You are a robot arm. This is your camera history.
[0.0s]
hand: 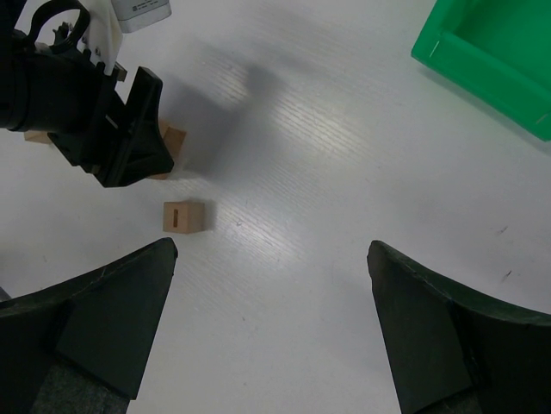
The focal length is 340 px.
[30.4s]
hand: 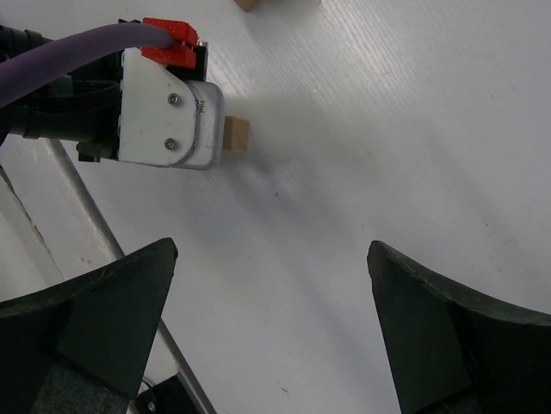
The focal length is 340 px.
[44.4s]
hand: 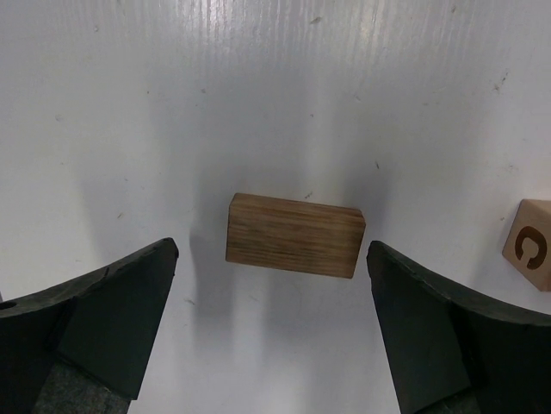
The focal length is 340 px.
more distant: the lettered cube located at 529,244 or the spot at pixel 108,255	the spot at pixel 108,255
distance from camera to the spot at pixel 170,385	211 mm
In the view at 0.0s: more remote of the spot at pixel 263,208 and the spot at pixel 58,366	the spot at pixel 263,208
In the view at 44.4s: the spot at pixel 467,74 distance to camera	132 mm
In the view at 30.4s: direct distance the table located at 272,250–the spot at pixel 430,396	241 mm
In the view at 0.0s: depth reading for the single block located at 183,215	335 mm
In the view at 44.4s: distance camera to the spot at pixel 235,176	154 mm
